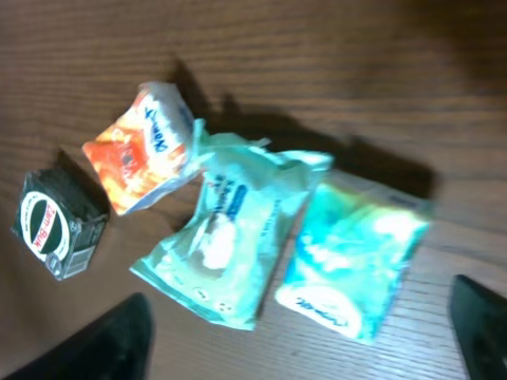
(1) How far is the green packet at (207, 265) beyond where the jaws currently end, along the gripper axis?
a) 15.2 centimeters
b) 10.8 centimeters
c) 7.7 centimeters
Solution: c
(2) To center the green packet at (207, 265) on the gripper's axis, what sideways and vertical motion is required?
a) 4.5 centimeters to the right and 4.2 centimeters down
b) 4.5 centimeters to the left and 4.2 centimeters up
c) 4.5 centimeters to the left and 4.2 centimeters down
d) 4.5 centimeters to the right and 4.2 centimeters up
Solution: c
